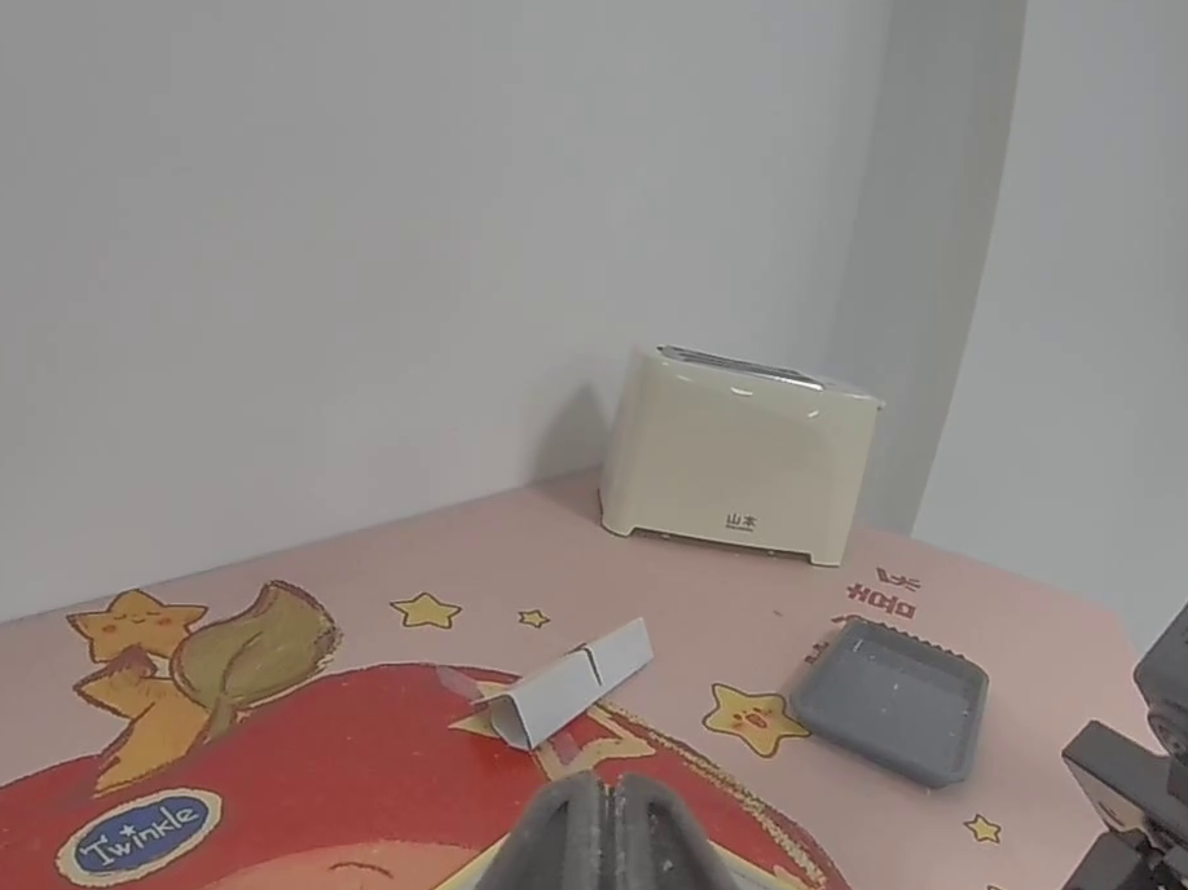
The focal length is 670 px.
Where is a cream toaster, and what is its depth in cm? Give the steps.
Pixel: (740, 453)
Edges: (614, 434), (861, 485)
Span in pixels = √((861 − 614)² + (485 − 434)²) = 252 px
Real span ≈ 22.6 cm
Depth = focal length × real span ÷ span in pixels = 670 × 22.6 ÷ 252 = 60.1 cm
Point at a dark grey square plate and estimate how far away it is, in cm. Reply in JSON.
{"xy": [885, 697], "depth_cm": 38.1}
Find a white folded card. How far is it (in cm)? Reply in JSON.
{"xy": [573, 682], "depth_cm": 32.7}
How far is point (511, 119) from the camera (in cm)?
50.0
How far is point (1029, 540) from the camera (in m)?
1.22
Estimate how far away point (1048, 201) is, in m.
1.09
